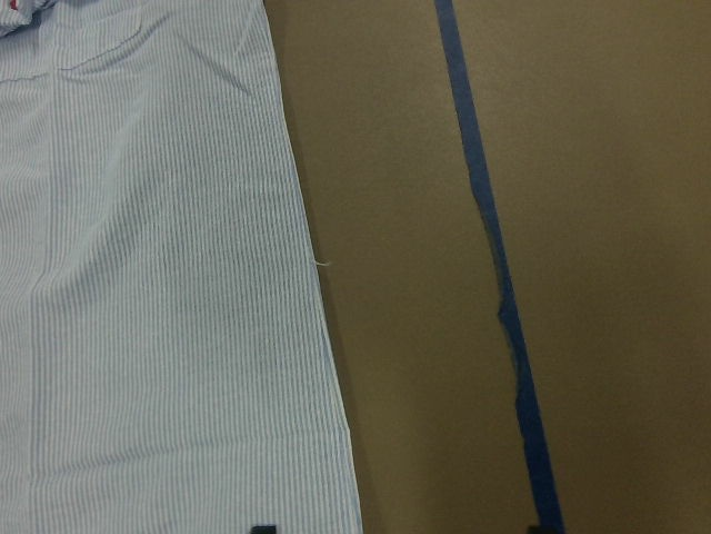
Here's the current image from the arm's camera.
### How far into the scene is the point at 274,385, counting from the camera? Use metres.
0.250 m

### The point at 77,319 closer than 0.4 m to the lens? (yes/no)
yes

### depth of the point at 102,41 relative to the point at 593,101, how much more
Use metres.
0.064 m

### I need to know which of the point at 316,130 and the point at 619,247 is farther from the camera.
the point at 316,130

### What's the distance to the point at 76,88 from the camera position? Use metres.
0.322 m

